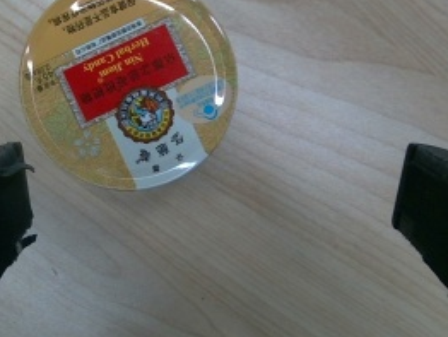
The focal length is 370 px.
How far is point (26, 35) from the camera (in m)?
0.14
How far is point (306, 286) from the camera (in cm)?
14.5
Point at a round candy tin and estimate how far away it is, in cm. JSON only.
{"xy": [129, 69], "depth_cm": 11.8}
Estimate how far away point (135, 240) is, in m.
0.14
